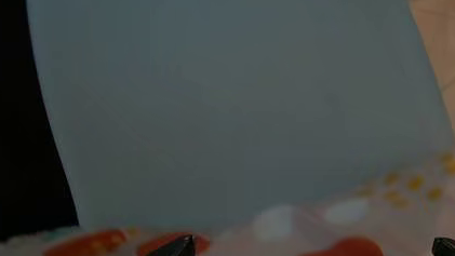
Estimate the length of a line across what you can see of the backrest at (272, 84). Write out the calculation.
Real size ≈ 35.5 cm
Endpoints: (41, 84), (436, 84)
Apparent size = 436 - 41 = 395 px
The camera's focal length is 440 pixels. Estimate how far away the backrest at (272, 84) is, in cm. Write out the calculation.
Depth = focal length * real size / apparent size = 440 * 35.5 / 395 = 39.5 cm
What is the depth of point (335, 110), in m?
0.396
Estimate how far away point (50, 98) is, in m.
0.407
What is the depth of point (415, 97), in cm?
38.6
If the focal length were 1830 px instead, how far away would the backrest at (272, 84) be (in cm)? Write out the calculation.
Depth = focal length * real size / apparent size = 1830 * 35.5 / 395 = 164.5 cm
